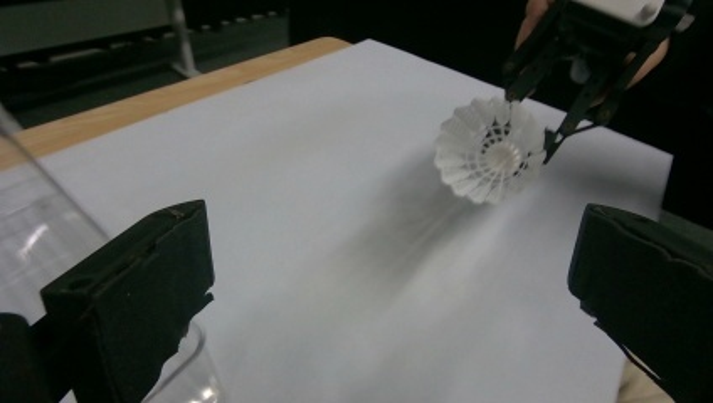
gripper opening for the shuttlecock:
7 cm
